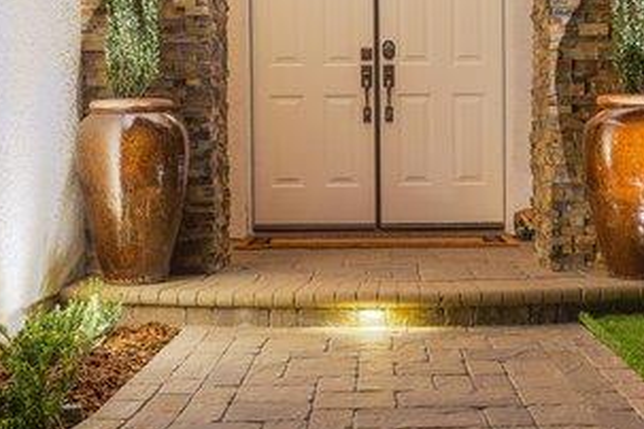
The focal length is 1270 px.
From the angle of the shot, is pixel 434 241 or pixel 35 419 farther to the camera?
pixel 434 241

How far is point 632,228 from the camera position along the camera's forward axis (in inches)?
252

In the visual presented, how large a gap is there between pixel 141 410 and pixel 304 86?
482 cm

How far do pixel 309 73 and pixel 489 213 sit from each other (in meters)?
1.63

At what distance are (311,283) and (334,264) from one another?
32.1 inches

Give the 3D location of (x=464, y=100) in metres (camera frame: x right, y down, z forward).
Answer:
(1.01, -0.81, 9.00)

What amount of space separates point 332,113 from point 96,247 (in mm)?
2795

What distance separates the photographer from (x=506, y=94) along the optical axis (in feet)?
29.1

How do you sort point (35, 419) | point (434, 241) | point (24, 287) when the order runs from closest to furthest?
1. point (35, 419)
2. point (24, 287)
3. point (434, 241)

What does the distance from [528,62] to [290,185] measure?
1.89 metres

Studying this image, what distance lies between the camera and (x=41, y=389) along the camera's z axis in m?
4.26

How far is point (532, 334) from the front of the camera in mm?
5971

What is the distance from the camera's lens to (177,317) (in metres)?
6.36

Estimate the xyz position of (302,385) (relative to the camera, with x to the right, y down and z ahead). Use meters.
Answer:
(-0.07, 0.67, 4.97)

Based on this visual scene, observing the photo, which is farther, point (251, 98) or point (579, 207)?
point (251, 98)

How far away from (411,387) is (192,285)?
2.00 m

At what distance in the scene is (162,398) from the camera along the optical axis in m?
4.75

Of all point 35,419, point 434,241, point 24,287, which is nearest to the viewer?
point 35,419

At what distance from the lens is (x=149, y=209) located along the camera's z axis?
6586mm

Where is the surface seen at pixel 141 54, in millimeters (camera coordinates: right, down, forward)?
(-953, -849, 6791)

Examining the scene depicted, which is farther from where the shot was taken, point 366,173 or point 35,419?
point 366,173

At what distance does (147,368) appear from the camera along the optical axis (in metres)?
5.29

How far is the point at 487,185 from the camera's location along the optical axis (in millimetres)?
9006
